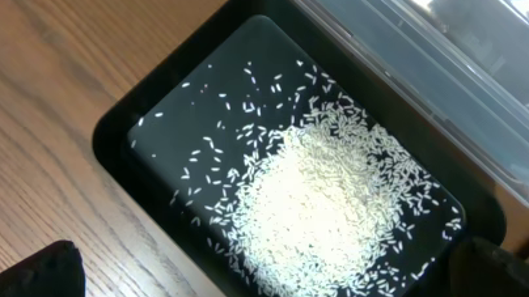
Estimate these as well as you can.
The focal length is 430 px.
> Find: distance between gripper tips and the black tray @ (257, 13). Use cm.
29.1
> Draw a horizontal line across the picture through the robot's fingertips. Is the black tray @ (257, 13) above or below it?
above
